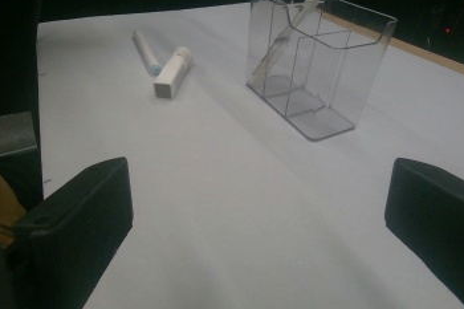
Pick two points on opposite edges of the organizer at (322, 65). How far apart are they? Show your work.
Real size ≈ 13.0 cm
Edge pixels: (248, 42), (371, 85)
Size in the image = sqrt((371 - 248)^2 + (85 - 42)^2) = 130 px
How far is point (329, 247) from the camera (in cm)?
18.2
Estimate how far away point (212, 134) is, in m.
0.268
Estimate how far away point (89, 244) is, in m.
0.068
